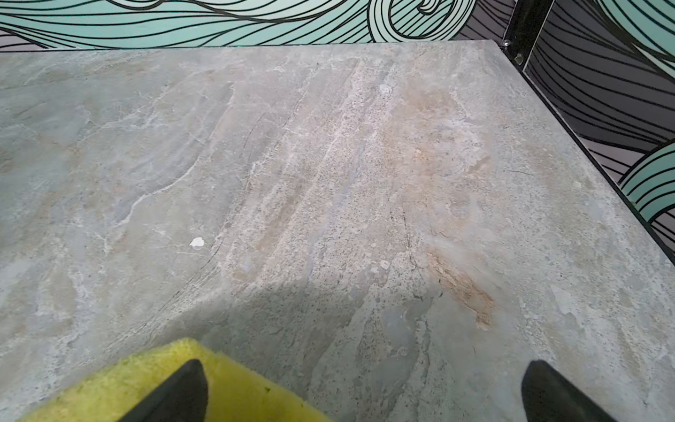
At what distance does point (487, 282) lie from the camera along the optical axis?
0.195m

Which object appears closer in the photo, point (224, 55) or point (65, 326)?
point (65, 326)

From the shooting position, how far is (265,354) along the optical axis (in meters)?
0.171

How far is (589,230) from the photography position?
22.2cm

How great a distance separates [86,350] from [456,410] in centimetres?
18.9

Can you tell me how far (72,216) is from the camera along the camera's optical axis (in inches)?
8.75

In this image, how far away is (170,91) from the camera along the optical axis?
0.311m

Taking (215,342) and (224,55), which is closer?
(215,342)

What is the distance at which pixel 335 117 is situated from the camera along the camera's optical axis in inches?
11.46

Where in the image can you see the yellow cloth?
[271, 419]

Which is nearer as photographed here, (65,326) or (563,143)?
(65,326)

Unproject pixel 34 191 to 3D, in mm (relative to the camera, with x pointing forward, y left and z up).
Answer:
(234, 209, 13)

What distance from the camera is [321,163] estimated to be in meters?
0.255

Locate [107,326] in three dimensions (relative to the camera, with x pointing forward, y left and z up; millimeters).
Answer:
(180, 122, -57)

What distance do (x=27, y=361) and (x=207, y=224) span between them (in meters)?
0.103

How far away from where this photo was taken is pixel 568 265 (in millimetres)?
203

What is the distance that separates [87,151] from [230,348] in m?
0.197

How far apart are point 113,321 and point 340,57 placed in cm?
31.0
